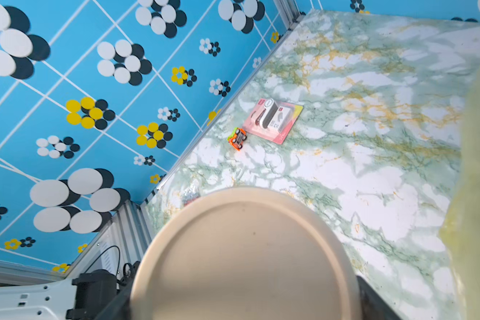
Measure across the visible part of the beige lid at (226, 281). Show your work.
Physical size ≈ 7.6 cm
Opposite edges: (135, 281), (356, 281)
Size in the image = 356 - 135 = 221 px
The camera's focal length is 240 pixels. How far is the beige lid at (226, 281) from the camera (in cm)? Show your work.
Depth = focal length * physical size / size in the image = 240 * 7.6 / 221 = 8.3 cm
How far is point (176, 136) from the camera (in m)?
0.730
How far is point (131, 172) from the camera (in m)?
0.696
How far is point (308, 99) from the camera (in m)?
0.539
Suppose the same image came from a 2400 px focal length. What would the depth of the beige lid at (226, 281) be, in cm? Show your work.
Depth = focal length * physical size / size in the image = 2400 * 7.6 / 221 = 82.5 cm
